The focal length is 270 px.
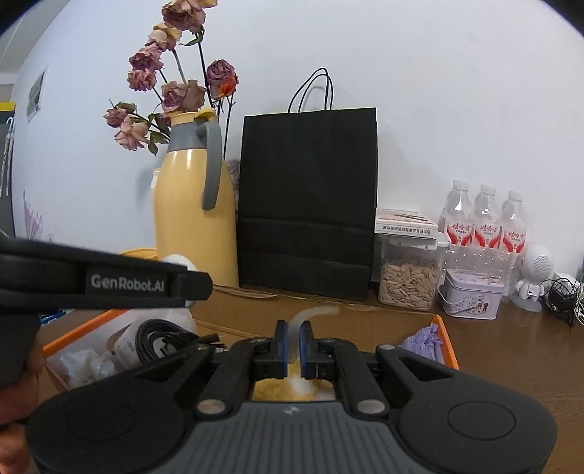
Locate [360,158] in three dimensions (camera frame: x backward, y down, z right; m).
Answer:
(-0.397, -0.165, 0.107)

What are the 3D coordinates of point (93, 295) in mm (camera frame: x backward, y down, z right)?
(-69, 10, -63)

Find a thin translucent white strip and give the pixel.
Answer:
(295,325)

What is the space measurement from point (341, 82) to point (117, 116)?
1.683 ft

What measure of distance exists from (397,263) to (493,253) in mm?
211

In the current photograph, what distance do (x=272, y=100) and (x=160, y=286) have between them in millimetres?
565

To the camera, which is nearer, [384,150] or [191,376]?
[191,376]

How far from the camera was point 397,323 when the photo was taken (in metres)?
0.268

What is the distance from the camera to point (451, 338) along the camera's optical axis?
33.0 cm

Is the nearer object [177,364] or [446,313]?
[177,364]

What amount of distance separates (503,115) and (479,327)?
0.429m

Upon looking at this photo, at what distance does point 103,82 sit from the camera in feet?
2.210

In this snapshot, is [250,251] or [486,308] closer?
[486,308]

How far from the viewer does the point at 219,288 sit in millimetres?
333

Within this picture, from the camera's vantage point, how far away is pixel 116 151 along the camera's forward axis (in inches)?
28.49

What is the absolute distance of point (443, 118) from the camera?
1.382ft

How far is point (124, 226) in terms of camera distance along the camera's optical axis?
79.1 centimetres

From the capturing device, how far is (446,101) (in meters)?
0.407
